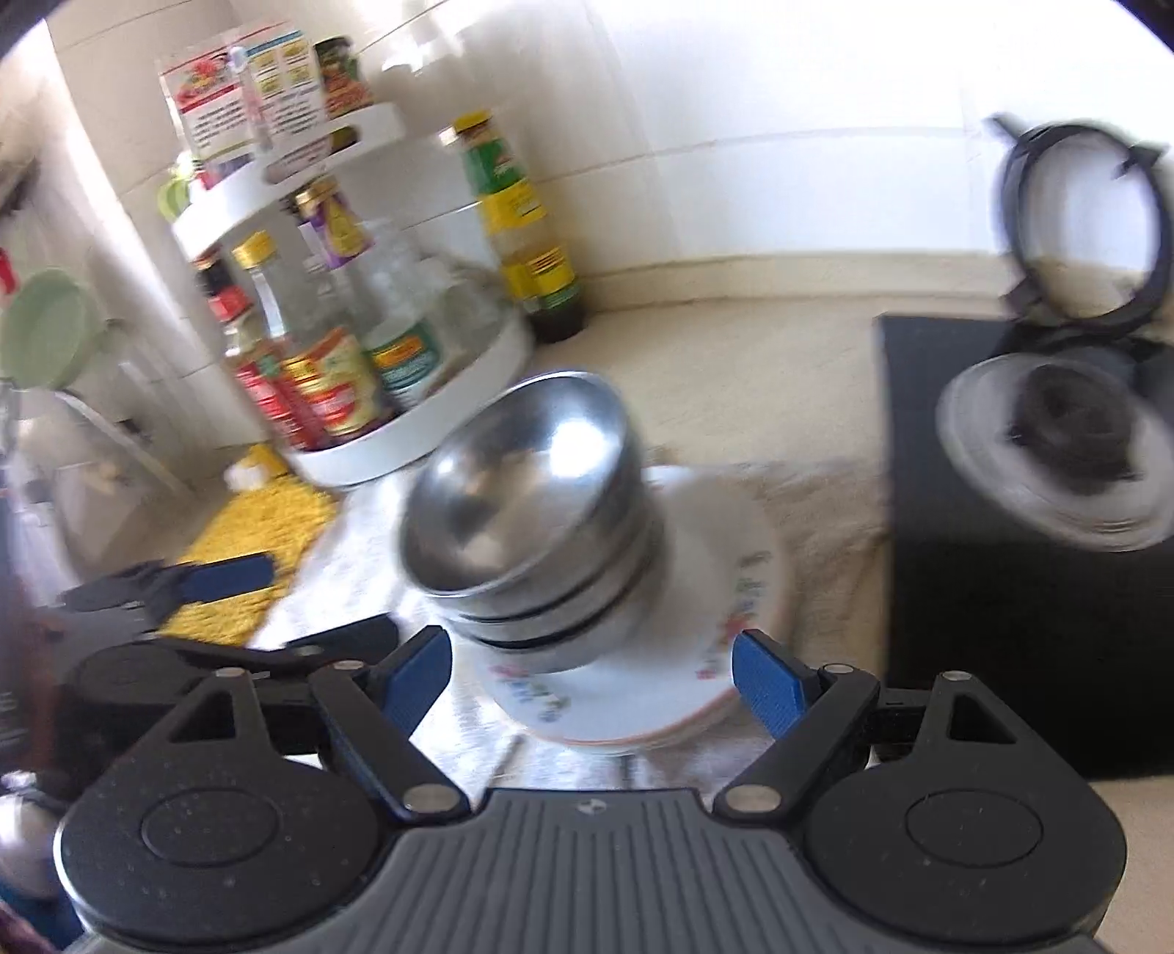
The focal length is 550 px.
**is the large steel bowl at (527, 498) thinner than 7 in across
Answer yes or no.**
yes

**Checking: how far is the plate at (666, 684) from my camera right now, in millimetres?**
228 mm

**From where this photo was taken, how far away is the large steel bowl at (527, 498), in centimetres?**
23.7 cm

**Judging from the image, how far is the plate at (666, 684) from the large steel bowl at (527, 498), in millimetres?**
101 mm

